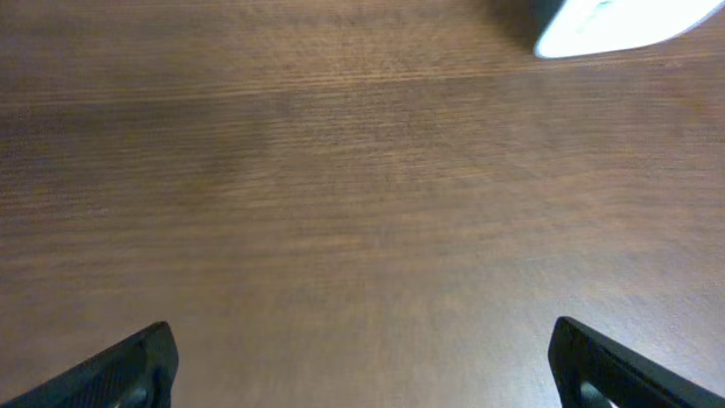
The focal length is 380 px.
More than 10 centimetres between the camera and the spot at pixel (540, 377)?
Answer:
yes
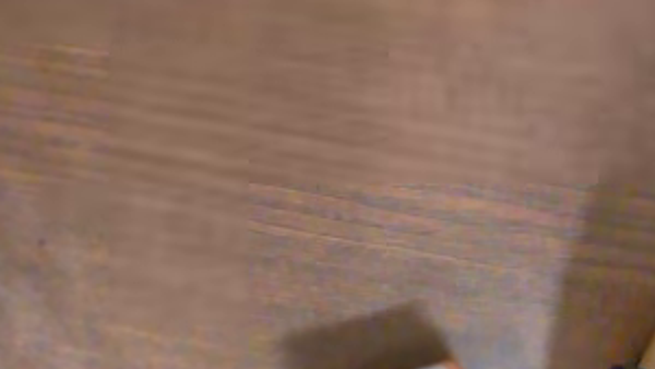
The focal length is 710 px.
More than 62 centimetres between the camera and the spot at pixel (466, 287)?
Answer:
no
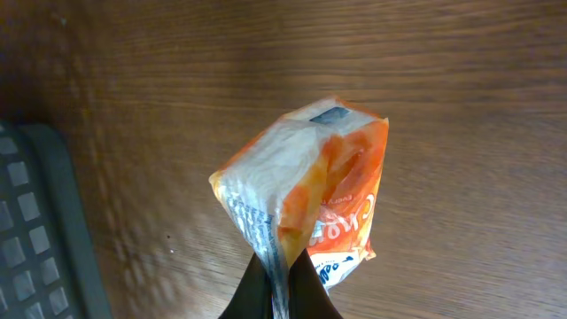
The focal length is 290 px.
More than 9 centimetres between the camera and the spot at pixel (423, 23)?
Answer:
yes
